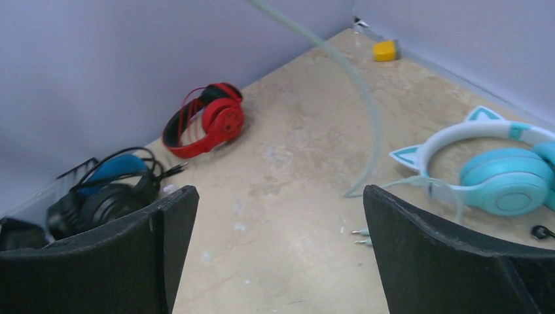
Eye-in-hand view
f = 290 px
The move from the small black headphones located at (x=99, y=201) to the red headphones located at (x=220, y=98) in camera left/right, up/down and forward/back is 6.6 inches right, 7.2 inches up and 4.0 inches forward.
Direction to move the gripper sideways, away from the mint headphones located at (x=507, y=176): left.
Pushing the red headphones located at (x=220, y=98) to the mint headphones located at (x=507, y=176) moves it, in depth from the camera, closer
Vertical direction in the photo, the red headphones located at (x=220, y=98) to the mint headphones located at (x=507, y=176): down.
